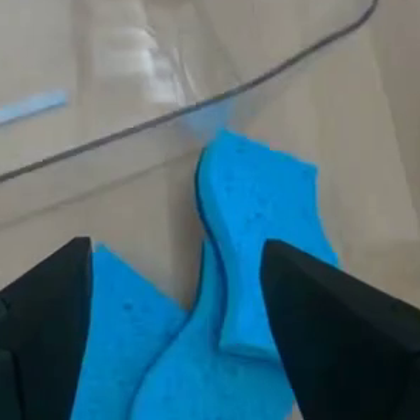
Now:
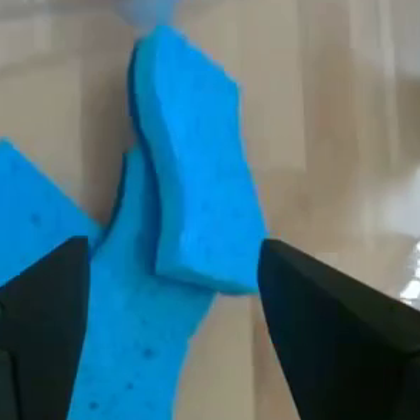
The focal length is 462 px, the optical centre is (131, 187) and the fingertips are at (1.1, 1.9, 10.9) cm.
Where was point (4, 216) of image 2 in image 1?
[103, 309]
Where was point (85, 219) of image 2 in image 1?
[174, 307]
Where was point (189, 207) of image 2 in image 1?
[247, 284]
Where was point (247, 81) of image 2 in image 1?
[331, 165]
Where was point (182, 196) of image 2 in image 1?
[238, 273]
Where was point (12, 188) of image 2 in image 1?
[106, 282]
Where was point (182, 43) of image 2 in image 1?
[243, 143]
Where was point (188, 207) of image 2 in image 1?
[245, 284]
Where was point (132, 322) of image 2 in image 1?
[212, 397]
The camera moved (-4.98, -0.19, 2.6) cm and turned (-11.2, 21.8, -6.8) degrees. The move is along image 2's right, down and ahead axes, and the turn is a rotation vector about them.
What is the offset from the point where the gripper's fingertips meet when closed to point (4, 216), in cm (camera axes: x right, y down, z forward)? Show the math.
Same point in image 1: (103, 309)
Lens distortion: small
Without the rotation = (103, 309) rotated by (11.2, -21.8, 6.8) degrees = (-94, 207)
Parallax in x = -94 - 4 = -98 px
Pixels from centre = -94 - 131 = -225 px
Depth = (focal length * move right - pixels from centre * move ahead) / parallax = (462 * (-4.98) - (-225) * 2.6) / (-98) = (-2300.76 - (-585)) / (-98) = -1715.76 / (-98) = 17.5 cm
Right of the camera = (x - centre x) * depth / focal length = (4 - 131) * 17.5 / 462 = -4.8 cm
Down from the camera = (y - centre y) * depth / focal length = (216 - 187) * 17.5 / 462 = 1.1 cm
From the fingertips = (right, down, depth) - fingertips = (-4.8, 1.1, 17.5) - (1.1, 1.9, 10.9) = (-5.9, -0.8, 6.6) cm
If I closed now, would that point be between the fingertips? no
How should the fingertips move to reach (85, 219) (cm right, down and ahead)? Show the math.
Same point in image 1: (174, 307)
Lens distortion: small
Without the rotation = (174, 307) rotated by (11.2, -21.8, 6.8) degrees = (-14, 210)
Parallax in x = -14 - 85 = -99 px
Pixels from centre = -14 - 131 = -145 px
Depth = (focal length * move right - pixels from centre * move ahead) / parallax = (462 * (-4.98) - (-145) * 2.6) / (-99) = (-2300.76 - (-377)) / (-99) = -1923.76 / (-99) = 19.4 cm
Right of the camera = (x - centre x) * depth / focal length = (85 - 131) * 19.4 / 462 = -1.9 cm
Down from the camera = (y - centre y) * depth / focal length = (219 - 187) * 19.4 / 462 = 1.3 cm
From the fingertips = (right, down, depth) - fingertips = (-1.9, 1.3, 19.4) - (1.1, 1.9, 10.9) = (-3.0, -0.6, 8.5) cm
If I closed now, would that point be between the fingertips? no
